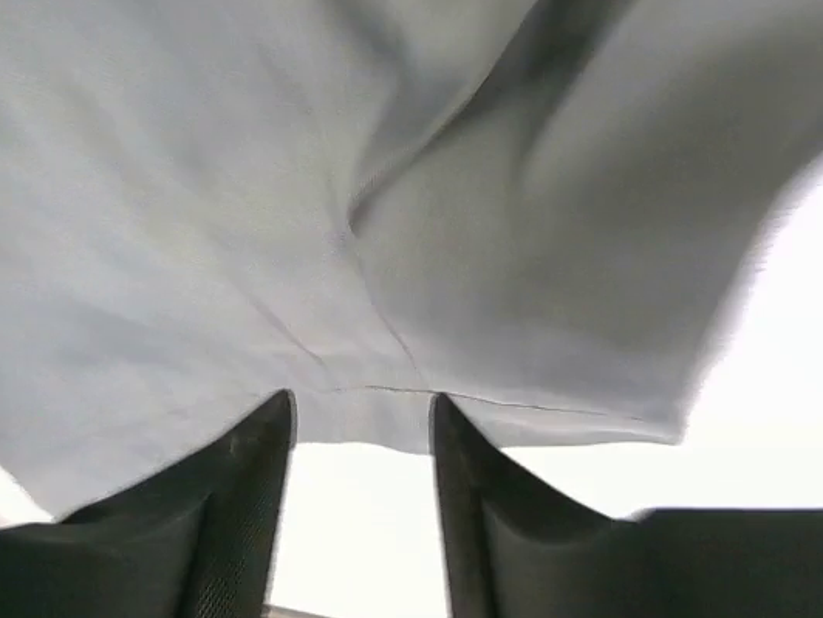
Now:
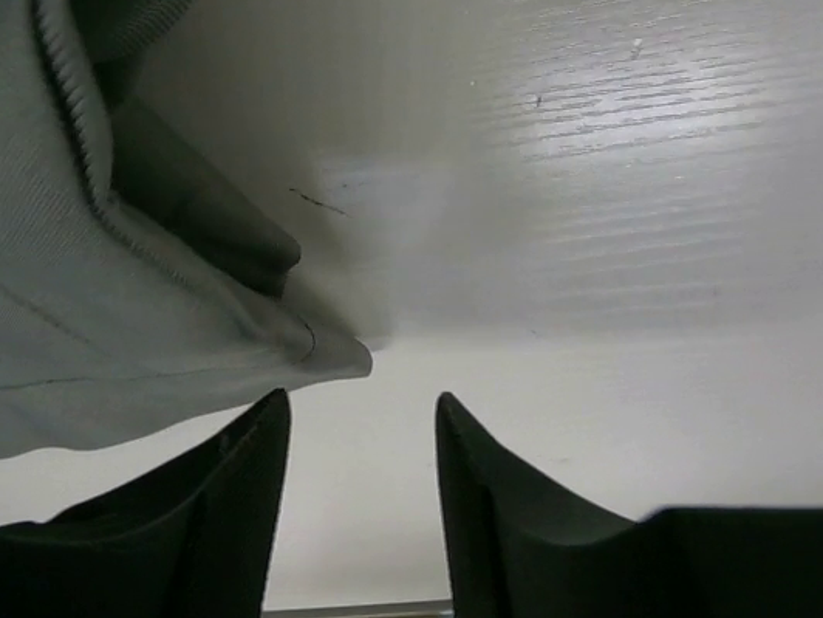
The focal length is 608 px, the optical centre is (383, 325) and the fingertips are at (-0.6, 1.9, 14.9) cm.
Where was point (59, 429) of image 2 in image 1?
[409, 432]
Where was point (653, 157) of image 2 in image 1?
out of view
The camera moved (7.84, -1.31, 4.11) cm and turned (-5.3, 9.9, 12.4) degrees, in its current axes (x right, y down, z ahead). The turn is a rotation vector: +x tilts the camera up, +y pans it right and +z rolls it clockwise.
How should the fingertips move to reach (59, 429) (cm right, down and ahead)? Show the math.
In image 1: (409, 432)
Lens distortion: small
Without the rotation = (409, 432) rotated by (5.3, -9.9, -12.4) degrees = (321, 379)
Disparity in x = 321 − 59 = 262 px
Pixels from centre = 321 − 383 = -62 px
Depth = (focal length × move right − pixels from centre × move ahead) ÷ disparity = (608 × 7.84 − (-62) × 4.11) ÷ 262 = (4766.72 − (-254.82)) ÷ 262 = 5021.54 ÷ 262 = 19.2 cm
Right of the camera = (x − centre x) × depth ÷ focal length = (59 − 383) × 19.2 ÷ 608 = -10.2 cm
Down from the camera = (y − centre y) × depth ÷ focal length = (429 − 325) × 19.2 ÷ 608 = 3.3 cm
From the fingertips = (right, down, depth) − fingertips = (-10.2, 3.3, 19.2) − (-0.6, 1.9, 14.9) = (-9.6, 1.4, 4.3) cm
If I closed now, would that point be between the fingertips? no
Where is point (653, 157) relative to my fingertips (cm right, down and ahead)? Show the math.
In image 1: out of view, so can't triangulate
Depth ≈ 14.7 cm
Right of the camera = (x − centre x) × depth ÷ focal length = (653 − 383) × 14.7 ÷ 608 = 6.5 cm
Down from the camera = (y − centre y) × depth ÷ focal length = (157 − 325) × 14.7 ÷ 608 = -4.1 cm
From the fingertips = (right, down, depth) − fingertips = (6.5, -4.1, 14.7) − (-0.6, 1.9, 14.9) = (7.1, -6.0, -0.2) cm
If I closed now, would that point be between the fingertips? no
